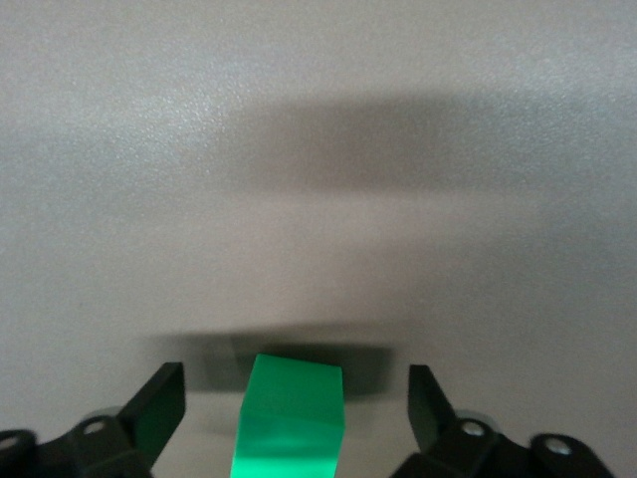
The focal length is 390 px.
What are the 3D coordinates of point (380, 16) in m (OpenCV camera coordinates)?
(0.019, -0.072, 0.121)

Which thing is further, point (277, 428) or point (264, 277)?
point (264, 277)

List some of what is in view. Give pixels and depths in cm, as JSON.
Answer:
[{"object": "green cube", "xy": [291, 416], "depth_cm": 12.5}]

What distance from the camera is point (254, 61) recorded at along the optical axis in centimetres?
12.5

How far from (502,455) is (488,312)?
0.177 feet

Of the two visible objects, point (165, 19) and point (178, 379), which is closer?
point (165, 19)

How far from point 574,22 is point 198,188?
0.133 meters

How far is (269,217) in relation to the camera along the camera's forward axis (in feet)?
0.455

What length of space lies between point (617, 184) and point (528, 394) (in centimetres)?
8.5

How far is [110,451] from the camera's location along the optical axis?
92 mm

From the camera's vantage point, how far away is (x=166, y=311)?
0.149 meters

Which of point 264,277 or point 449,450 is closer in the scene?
point 449,450

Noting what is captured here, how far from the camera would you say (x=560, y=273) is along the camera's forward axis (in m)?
0.138

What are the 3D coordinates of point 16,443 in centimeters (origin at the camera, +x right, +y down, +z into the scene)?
(-7.7, 5.0, 9.6)

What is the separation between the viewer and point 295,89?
0.417 ft

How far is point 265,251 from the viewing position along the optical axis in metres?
0.142

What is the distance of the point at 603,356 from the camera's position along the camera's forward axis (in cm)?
14.7

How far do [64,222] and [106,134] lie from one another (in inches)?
1.46
